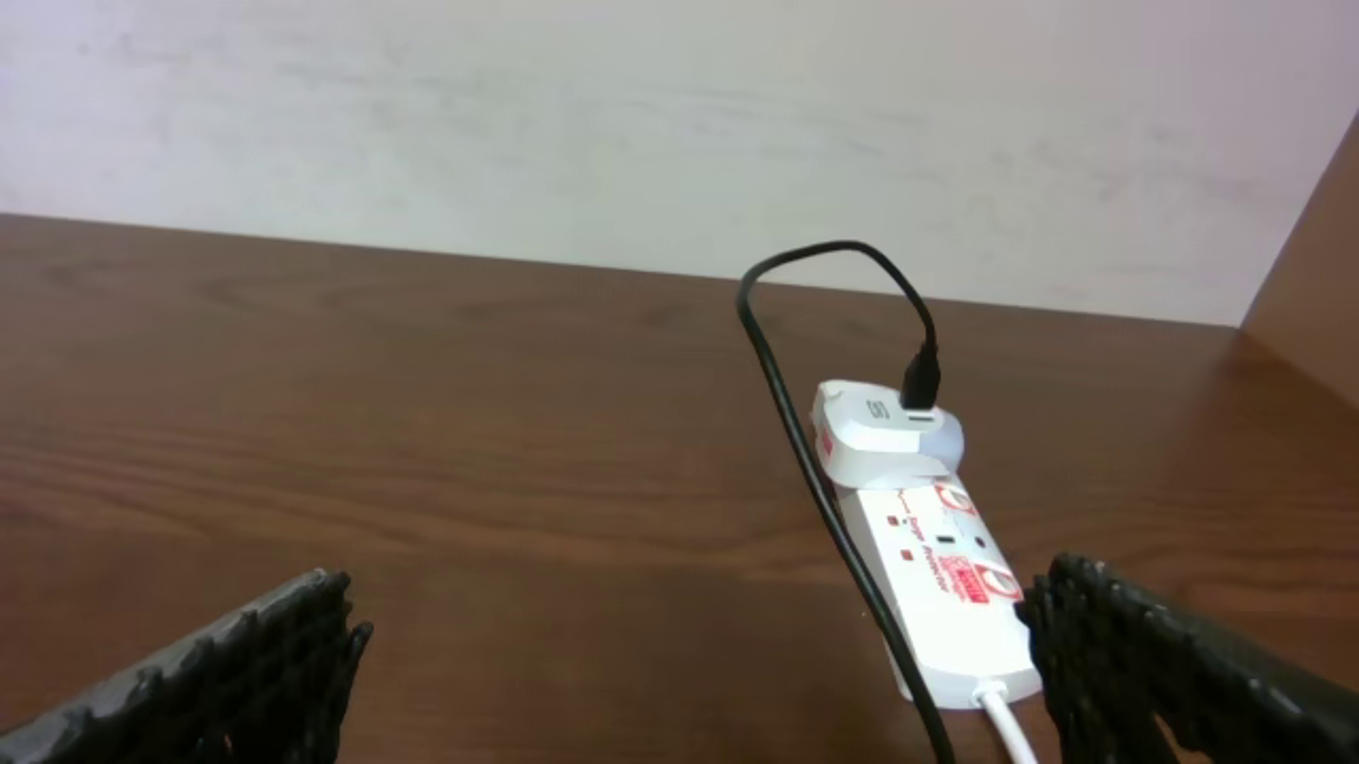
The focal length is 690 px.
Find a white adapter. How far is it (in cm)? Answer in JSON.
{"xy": [888, 448], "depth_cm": 34.2}
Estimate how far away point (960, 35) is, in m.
0.525
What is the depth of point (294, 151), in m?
0.555
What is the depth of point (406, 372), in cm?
43.9
